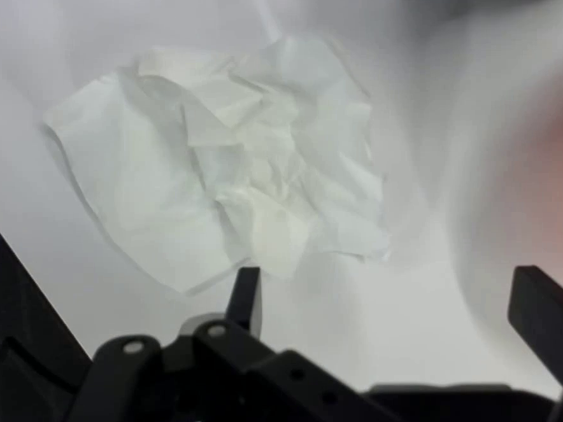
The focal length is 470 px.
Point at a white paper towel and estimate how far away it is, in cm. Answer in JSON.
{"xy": [213, 139], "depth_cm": 20.8}
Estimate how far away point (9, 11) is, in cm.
21.9
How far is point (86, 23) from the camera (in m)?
0.220
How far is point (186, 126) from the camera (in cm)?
21.3
